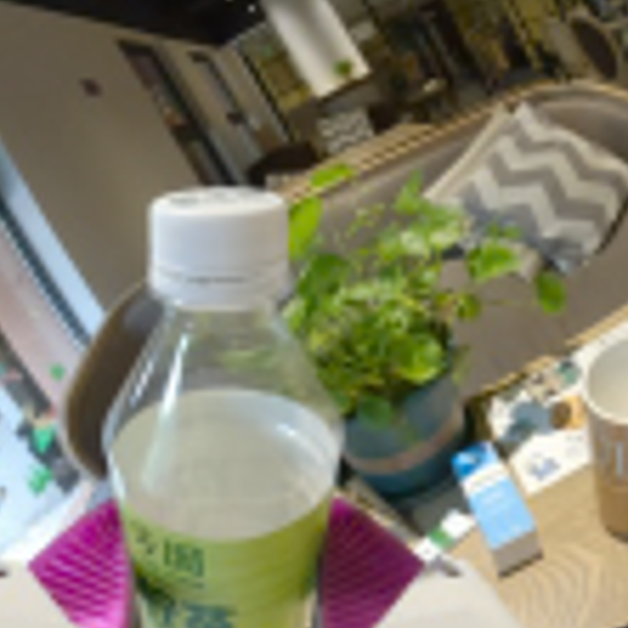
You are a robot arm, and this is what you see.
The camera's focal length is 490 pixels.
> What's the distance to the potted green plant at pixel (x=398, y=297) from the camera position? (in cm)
Roughly 36.3 centimetres
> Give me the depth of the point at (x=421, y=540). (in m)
Roughly 0.384 metres
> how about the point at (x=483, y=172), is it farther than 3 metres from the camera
No
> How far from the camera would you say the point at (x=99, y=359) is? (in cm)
Roughly 132.4 centimetres
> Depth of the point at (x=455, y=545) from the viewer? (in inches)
Roughly 14.2 inches
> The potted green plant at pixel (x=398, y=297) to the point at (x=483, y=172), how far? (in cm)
Roughly 97.9 centimetres
